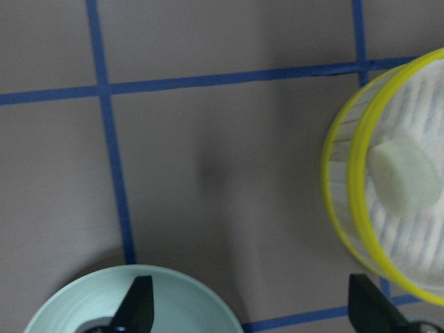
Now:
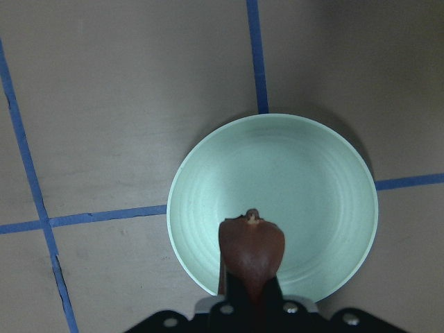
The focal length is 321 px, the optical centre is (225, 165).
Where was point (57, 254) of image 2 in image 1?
out of view
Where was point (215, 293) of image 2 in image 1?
out of view
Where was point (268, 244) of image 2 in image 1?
moved
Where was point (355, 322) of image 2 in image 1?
on the gripper
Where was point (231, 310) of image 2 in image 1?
on the gripper
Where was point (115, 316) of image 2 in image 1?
out of view
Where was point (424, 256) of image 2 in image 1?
out of view
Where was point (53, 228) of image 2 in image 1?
out of view
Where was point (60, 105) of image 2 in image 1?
out of view
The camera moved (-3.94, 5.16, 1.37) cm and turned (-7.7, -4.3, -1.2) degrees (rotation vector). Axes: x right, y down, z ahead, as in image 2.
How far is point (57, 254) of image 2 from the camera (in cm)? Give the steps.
Match in image 1: out of view, so can't triangulate
Depth by eye ~ 34.4 cm
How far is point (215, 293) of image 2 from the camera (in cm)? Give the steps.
Match in image 1: out of view, so can't triangulate
Depth by eye ~ 31.8 cm
